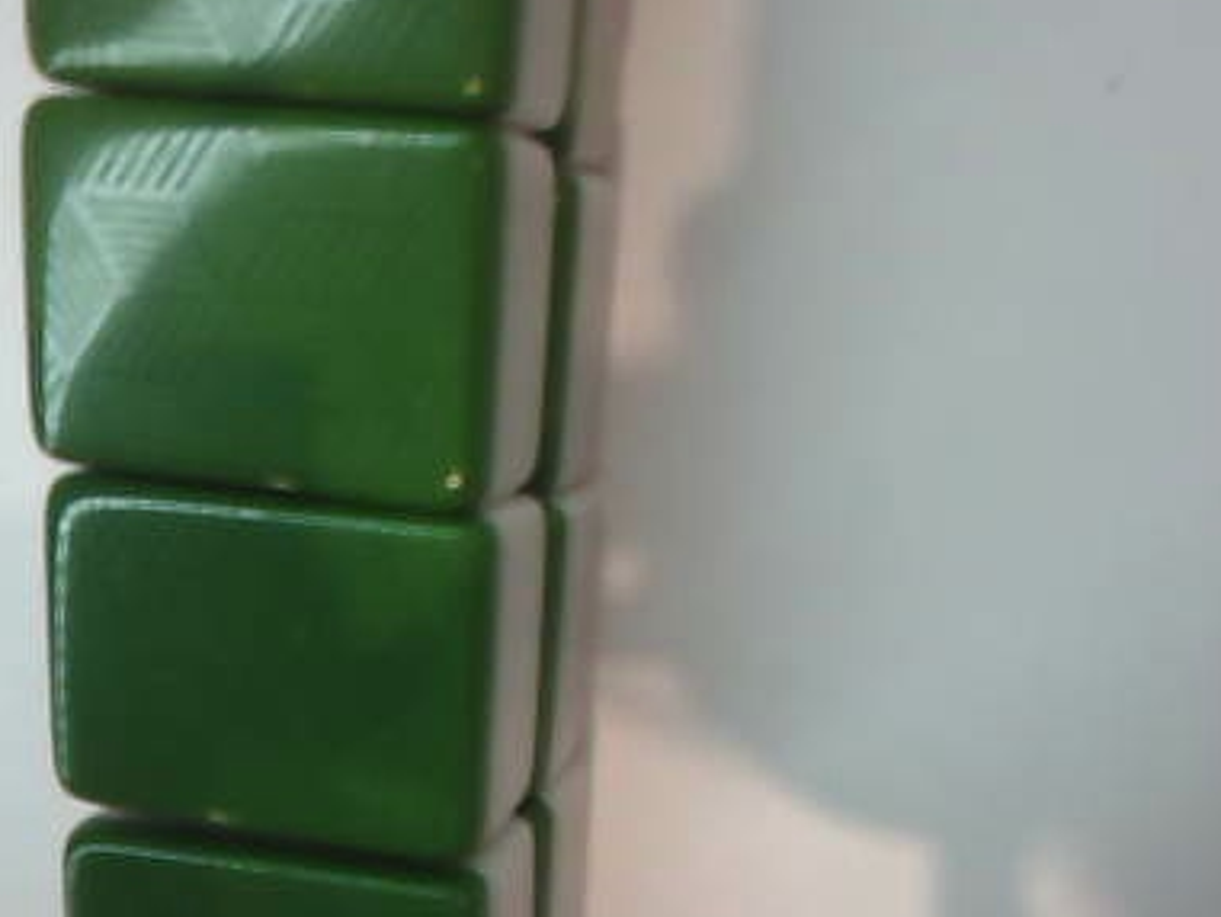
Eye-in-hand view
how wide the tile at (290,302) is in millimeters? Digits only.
31
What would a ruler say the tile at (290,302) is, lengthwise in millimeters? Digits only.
46
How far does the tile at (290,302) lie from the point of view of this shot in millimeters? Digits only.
125
